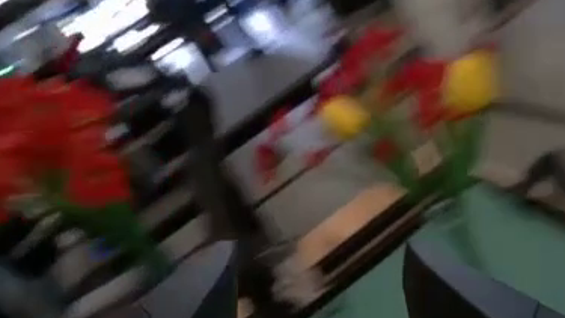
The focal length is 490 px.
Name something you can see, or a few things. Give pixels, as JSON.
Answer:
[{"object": "held red spray", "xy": [20, 160]}]

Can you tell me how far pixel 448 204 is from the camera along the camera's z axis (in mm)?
521

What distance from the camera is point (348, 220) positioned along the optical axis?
33.12 inches

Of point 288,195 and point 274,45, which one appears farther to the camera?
point 288,195

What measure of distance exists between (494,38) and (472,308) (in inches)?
131.71

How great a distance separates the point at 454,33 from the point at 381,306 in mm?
2579

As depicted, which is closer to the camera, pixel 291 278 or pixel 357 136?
pixel 357 136

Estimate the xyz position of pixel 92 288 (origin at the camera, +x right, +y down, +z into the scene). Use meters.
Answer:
(-0.608, 0.415, 1.538)

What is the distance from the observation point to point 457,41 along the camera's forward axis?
2.914 m

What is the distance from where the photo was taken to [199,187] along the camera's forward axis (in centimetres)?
68.1

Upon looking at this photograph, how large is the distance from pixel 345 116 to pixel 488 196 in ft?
1.089

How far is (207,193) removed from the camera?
2.225 ft

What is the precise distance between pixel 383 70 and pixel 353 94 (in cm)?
4.8

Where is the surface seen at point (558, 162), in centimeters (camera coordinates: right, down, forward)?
(37.8, 0.4, 67.1)

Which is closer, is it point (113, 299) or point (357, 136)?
point (357, 136)

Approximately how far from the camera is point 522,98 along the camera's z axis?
7.933 ft

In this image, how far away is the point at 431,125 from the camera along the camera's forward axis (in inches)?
19.09

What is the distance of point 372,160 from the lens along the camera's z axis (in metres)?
0.526
